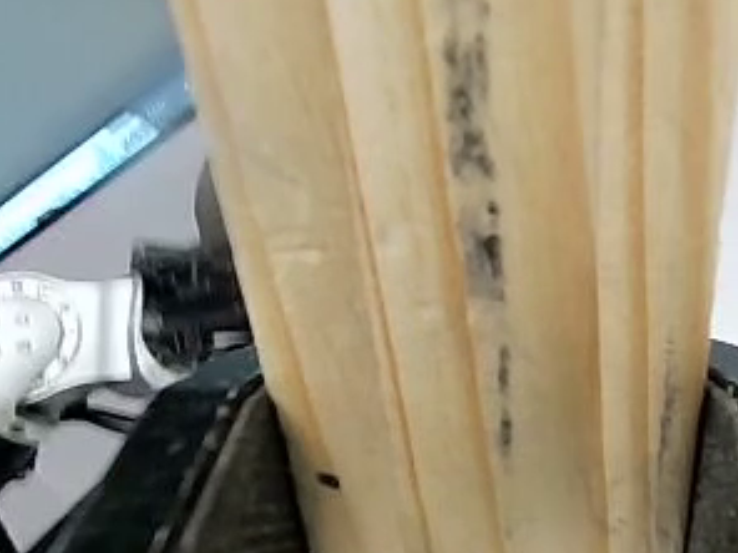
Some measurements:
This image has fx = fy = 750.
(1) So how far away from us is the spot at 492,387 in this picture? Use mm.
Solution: Approximately 70 millimetres.
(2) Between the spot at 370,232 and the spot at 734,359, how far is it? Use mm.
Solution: Approximately 44 millimetres.
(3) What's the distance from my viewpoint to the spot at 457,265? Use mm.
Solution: Approximately 67 millimetres.
